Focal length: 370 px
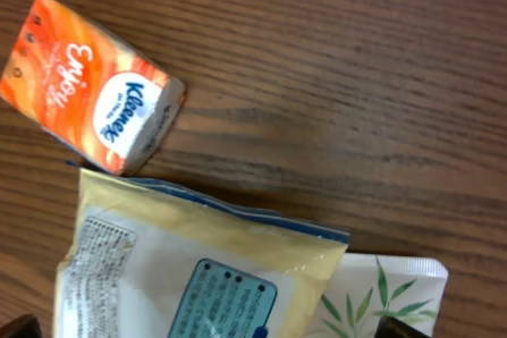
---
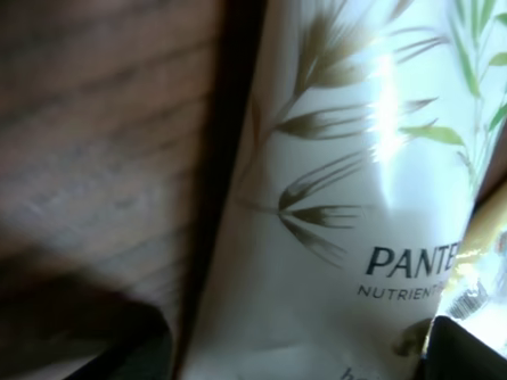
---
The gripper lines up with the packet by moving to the right.
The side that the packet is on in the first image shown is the left.
